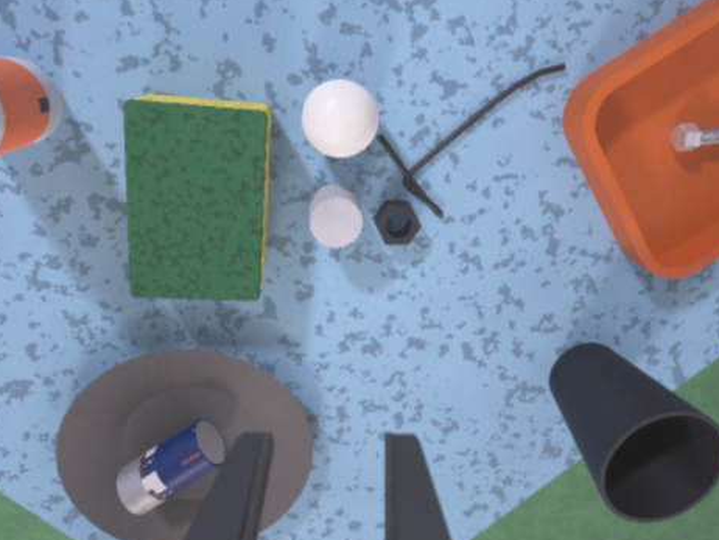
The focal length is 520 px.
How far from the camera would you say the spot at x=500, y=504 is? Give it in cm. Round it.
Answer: ~44 cm.
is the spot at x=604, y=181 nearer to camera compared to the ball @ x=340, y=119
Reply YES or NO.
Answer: NO.
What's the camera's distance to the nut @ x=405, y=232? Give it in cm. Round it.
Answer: ~33 cm.
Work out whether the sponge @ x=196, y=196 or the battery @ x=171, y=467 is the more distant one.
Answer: The battery.
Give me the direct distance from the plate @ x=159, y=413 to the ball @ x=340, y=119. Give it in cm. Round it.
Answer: ~24 cm.
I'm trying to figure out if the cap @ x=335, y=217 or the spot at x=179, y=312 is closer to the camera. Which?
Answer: The cap @ x=335, y=217.
